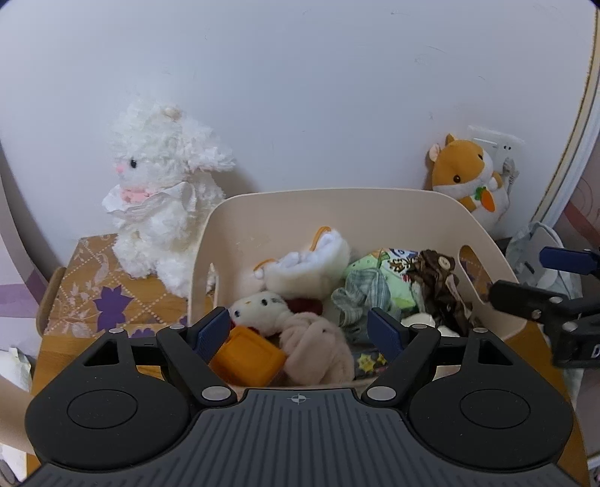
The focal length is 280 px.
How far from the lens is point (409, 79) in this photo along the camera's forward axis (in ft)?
1.045

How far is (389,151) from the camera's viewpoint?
1.295 feet

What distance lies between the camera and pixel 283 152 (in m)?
0.374

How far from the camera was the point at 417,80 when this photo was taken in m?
0.320

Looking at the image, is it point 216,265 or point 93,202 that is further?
point 93,202

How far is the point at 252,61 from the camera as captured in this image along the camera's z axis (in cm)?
28.0

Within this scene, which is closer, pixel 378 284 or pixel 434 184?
pixel 378 284

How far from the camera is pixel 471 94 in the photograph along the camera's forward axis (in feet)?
1.108

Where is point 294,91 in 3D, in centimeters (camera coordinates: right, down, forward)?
(-1.2, -20.9, 31.7)

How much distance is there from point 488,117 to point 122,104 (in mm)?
560

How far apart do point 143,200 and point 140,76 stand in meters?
0.177

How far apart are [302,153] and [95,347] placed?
36.0 cm

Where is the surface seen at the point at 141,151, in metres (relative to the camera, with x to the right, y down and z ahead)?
(-0.166, -0.104, 0.235)

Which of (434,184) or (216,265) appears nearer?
(216,265)

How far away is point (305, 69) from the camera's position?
0.298m

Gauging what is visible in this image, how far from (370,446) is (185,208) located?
28.2 centimetres

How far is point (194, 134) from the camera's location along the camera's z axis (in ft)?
0.826

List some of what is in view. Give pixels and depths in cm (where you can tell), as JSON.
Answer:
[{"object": "orange block", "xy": [246, 360]}, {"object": "small white plush", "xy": [259, 309]}, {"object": "beige plush", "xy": [319, 348]}, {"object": "patterned cloth", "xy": [90, 285], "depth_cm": 32.5}, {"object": "cream plastic bin", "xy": [338, 204], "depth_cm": 31.0}, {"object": "orange hamster plush", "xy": [469, 176], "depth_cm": 35.3}]
